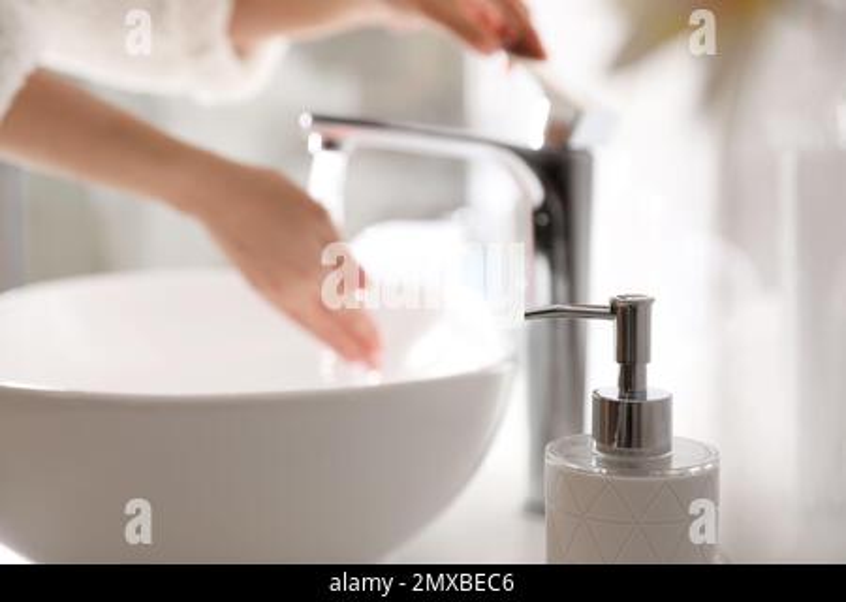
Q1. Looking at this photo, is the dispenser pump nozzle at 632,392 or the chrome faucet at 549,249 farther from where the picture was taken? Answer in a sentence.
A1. Of the dispenser pump nozzle at 632,392 and the chrome faucet at 549,249, the one with the larger depth is the chrome faucet.

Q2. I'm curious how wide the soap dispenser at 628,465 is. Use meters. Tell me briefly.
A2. The soap dispenser at 628,465 is approximately 0.082 m in width.

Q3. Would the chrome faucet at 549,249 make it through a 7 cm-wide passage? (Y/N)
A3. N

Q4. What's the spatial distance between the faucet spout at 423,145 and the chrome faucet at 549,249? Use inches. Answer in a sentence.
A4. The distance from the faucet spout at 423,145 to the chrome faucet at 549,249 is 4.0 in.

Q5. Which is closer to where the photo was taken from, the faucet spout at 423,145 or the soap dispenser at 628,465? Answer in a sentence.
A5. Weighing the faucet spout at 423,145 against the soap dispenser at 628,465 for camera distance, the nearer is the soap dispenser.

